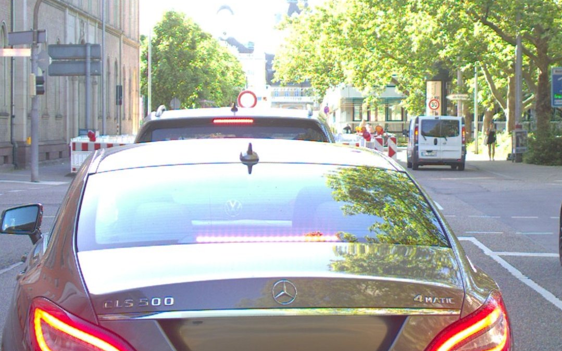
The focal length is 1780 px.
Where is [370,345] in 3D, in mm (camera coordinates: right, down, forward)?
(281, 532, 5639)

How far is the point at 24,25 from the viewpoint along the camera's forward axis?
184ft

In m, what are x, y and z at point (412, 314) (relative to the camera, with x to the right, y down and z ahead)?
(0.43, 0.45, 5.79)

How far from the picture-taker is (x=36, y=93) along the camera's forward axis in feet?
187

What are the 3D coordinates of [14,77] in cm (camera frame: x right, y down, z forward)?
(-805, -295, 5401)

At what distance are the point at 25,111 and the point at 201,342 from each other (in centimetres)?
5107

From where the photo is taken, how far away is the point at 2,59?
53.0m

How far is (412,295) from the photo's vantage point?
5799 millimetres

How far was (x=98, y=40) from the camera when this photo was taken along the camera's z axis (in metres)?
72.4

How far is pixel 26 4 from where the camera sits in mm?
56324

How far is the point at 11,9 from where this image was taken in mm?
53888

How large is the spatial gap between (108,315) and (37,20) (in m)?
51.9

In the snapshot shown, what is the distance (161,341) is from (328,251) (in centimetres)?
79

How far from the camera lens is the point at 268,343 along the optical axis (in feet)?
19.0

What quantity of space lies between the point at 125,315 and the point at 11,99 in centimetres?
4876

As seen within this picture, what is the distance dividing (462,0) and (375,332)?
210ft

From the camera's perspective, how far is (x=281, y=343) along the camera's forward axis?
18.9 ft
